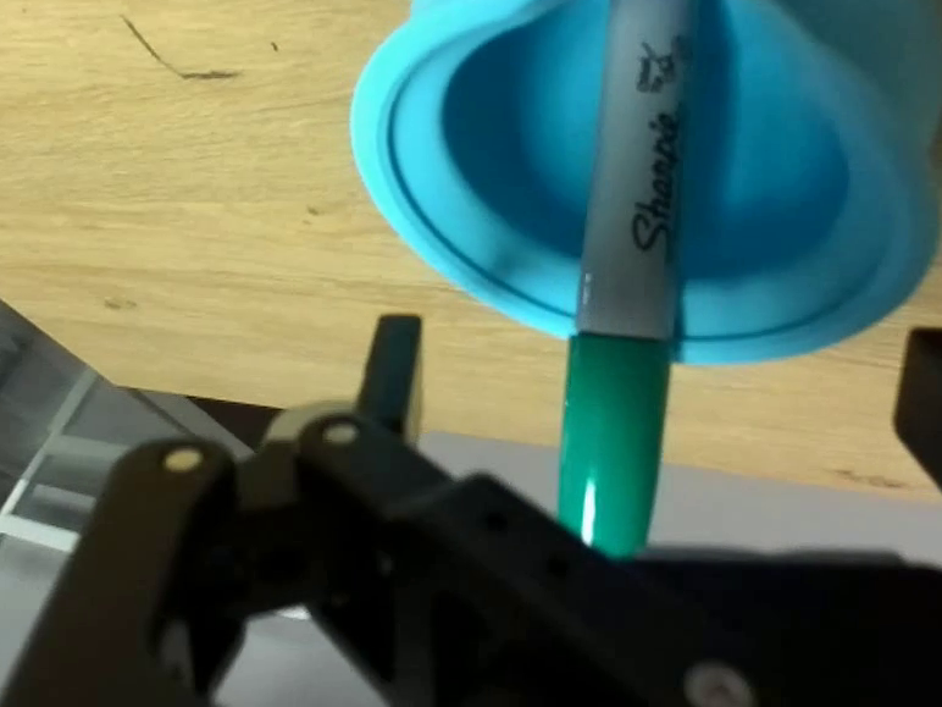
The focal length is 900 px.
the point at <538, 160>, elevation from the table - 2 in
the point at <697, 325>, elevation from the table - 3 in
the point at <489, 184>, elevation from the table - 2 in
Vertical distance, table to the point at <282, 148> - 0 in
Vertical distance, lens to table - 7 in
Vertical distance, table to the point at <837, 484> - 0 in
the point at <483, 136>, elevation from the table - 2 in
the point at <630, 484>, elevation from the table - 4 in
